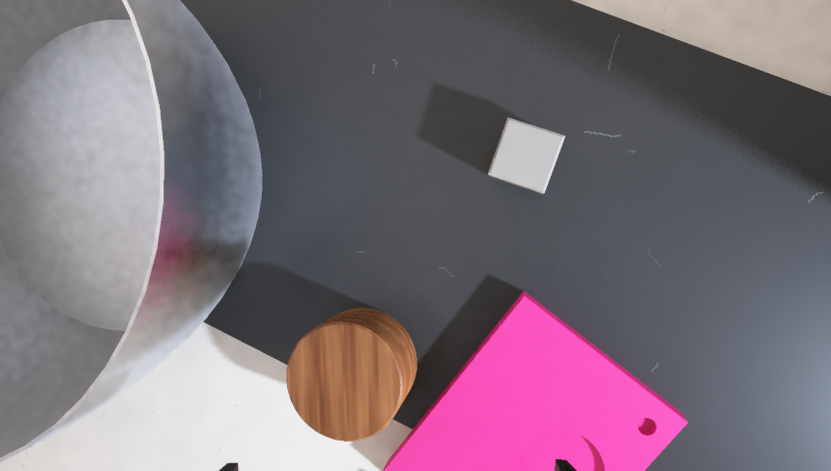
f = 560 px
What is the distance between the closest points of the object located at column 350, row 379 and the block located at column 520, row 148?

~0.088 meters

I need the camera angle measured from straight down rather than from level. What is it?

~11 degrees

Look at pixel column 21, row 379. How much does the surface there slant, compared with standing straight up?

~15 degrees

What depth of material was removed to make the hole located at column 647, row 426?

~0.004 meters

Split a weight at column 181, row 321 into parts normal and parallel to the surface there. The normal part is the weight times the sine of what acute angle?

~6 degrees

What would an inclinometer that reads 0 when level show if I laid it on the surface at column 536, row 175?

~0 degrees

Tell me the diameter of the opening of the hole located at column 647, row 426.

~0.008 meters

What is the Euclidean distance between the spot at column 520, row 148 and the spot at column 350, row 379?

~0.131 meters

